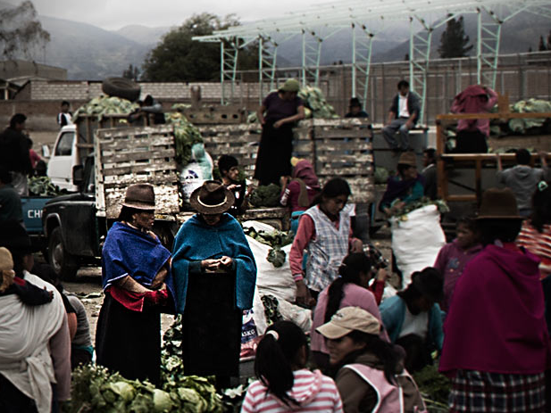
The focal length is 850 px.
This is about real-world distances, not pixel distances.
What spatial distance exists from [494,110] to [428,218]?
12.9 ft

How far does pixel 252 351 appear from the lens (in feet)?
22.4

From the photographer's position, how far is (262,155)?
11636mm

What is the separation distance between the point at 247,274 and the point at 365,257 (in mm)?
947

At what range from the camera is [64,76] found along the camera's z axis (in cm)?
7802

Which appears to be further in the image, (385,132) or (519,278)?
(385,132)

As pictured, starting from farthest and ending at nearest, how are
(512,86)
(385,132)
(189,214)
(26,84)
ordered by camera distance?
(26,84)
(512,86)
(385,132)
(189,214)

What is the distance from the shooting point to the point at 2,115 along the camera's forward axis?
38.4 metres

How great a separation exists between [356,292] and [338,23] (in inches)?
825

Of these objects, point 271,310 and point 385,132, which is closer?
point 271,310

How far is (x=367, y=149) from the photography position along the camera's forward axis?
39.3ft

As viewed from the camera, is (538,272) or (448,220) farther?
(448,220)

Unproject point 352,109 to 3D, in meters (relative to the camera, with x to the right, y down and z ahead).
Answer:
(1.28, -1.62, 14.04)

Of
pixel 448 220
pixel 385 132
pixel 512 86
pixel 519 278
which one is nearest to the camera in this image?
pixel 519 278

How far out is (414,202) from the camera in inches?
399

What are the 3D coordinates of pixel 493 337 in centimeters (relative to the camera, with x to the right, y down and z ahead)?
(106, 64, 410)

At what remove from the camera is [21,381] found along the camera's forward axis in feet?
13.8

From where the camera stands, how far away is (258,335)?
7.08 meters

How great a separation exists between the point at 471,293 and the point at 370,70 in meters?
24.0

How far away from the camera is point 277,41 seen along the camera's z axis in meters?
30.1

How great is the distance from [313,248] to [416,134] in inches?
303

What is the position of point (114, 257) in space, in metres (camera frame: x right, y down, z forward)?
(-1.02, 0.32, 5.41)

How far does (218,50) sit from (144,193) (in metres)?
70.5
